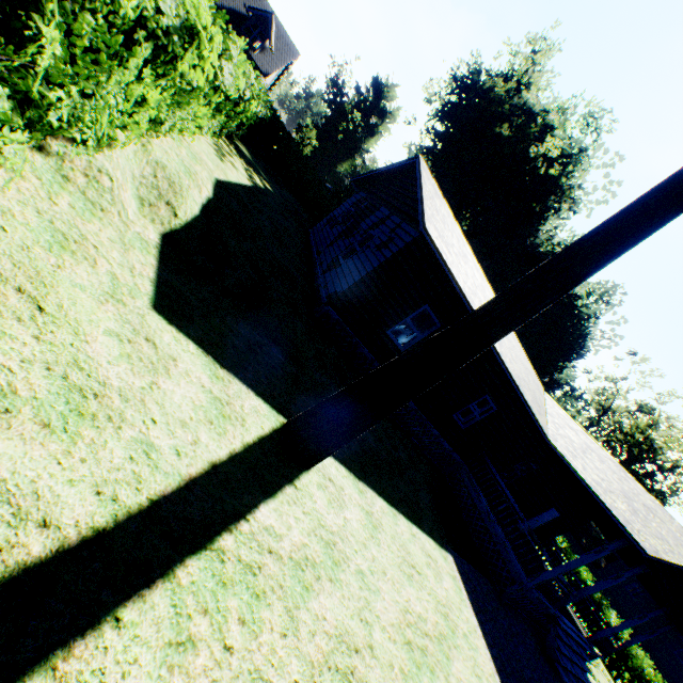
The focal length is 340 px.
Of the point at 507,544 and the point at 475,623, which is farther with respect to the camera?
the point at 507,544

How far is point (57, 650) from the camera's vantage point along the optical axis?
7.13 ft

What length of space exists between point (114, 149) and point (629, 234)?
8.14 metres

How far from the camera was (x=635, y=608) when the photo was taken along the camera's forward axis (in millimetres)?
32250

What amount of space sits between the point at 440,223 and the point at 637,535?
36.3ft

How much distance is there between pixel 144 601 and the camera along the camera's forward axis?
2736 mm

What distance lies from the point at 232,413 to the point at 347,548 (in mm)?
2914

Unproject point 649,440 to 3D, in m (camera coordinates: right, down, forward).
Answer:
(40.43, 12.96, 44.84)

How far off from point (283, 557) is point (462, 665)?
5.10 metres

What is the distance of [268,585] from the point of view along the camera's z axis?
3.84 meters

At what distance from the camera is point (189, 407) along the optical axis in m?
4.45

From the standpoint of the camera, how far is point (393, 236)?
10961mm

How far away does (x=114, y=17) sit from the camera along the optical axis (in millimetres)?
3506

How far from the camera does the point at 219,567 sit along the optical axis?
11.4 feet

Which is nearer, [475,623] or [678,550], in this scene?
[475,623]

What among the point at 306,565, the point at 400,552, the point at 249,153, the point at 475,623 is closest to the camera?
the point at 306,565

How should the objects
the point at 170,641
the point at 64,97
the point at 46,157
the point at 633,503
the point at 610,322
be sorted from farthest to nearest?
the point at 610,322, the point at 633,503, the point at 46,157, the point at 64,97, the point at 170,641

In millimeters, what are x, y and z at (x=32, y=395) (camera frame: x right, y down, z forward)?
(-2665, 465, 2945)

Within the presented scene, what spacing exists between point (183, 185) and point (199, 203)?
55 centimetres

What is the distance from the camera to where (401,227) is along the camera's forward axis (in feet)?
36.1

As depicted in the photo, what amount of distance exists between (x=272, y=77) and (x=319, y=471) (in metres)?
44.4

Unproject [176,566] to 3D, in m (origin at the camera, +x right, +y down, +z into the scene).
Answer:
(-1.50, 2.05, 3.11)
